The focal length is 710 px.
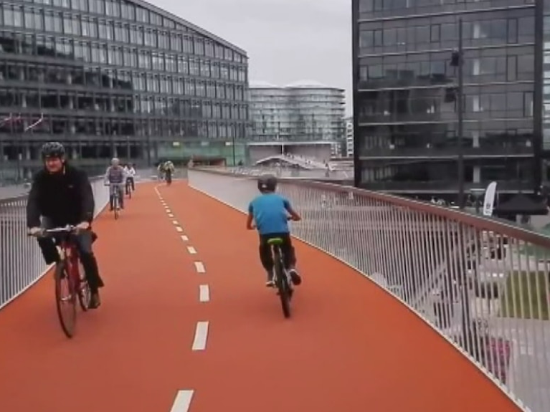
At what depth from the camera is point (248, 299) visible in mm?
9356

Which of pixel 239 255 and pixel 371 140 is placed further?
pixel 371 140

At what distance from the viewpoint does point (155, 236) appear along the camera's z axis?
1742 centimetres

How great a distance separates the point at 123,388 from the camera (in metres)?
5.87

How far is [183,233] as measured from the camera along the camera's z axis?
18135mm

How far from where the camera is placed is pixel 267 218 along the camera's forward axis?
28.2ft

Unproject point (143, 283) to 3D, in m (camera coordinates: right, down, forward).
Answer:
(-2.00, 1.18, 10.83)

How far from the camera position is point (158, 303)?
30.4 ft

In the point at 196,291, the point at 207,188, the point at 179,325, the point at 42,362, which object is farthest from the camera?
the point at 207,188

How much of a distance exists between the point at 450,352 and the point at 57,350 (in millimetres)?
3870

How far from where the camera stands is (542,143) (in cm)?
5363

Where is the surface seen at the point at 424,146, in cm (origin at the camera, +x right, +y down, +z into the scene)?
(1224, -488, 5797)

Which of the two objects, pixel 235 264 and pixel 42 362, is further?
pixel 235 264

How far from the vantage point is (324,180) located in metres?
59.7

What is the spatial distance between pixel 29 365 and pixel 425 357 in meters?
3.69

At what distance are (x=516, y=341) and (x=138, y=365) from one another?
11.1 ft

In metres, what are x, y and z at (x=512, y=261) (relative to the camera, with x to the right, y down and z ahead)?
(1.74, 0.41, 5.17)

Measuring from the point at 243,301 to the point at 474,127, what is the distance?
50.1 metres

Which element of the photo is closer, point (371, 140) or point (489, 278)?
point (489, 278)

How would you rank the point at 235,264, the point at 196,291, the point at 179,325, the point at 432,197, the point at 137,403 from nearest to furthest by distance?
the point at 137,403 → the point at 179,325 → the point at 196,291 → the point at 235,264 → the point at 432,197

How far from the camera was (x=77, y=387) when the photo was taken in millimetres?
5916

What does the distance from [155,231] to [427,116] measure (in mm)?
42972

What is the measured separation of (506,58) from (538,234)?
55.1 metres
